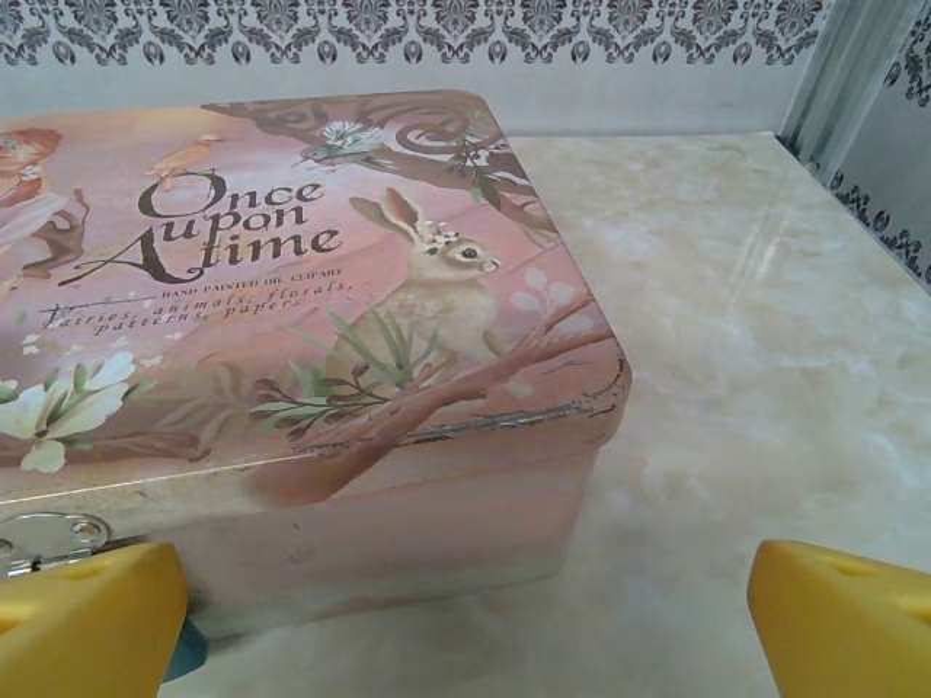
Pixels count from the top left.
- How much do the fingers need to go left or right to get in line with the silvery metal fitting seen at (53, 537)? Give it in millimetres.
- 81 mm to the left
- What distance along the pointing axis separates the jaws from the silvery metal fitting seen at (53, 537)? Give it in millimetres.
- 16 mm
